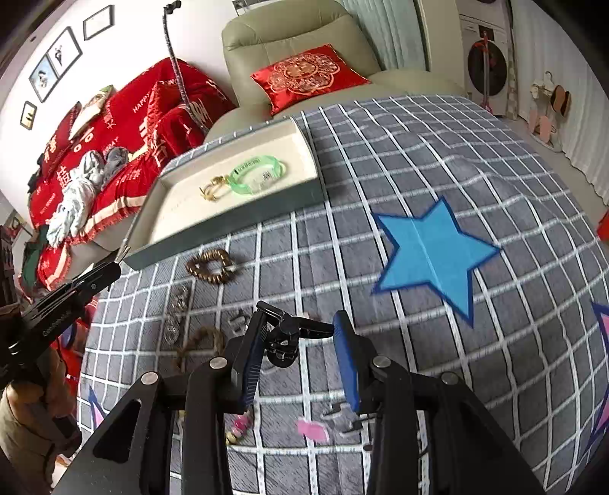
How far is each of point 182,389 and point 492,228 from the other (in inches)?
10.41

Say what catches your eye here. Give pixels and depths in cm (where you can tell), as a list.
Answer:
- tray (227,228): 25.8 cm
- braided band (195,341)
- brown bracelet (211,265)

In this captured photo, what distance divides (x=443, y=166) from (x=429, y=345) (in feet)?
0.702

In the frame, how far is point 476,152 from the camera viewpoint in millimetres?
232

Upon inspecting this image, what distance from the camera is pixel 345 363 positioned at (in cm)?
7.7

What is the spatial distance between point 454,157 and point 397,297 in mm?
207

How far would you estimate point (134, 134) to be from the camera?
3.709 ft

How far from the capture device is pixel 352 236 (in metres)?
0.214

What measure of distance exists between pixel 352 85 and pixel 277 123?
60.5cm

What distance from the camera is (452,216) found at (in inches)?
7.60

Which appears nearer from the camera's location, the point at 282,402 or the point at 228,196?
the point at 282,402

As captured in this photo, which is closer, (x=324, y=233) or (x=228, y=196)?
(x=324, y=233)

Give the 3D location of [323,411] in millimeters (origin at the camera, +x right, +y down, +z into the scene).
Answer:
(17, 105, 138)

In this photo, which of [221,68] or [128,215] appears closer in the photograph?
[128,215]

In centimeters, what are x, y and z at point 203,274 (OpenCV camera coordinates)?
(-9.7, 1.4, 22.7)

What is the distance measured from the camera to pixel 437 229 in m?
0.191

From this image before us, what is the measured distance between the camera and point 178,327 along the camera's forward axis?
21.3 centimetres

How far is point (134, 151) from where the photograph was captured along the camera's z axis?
1.185m
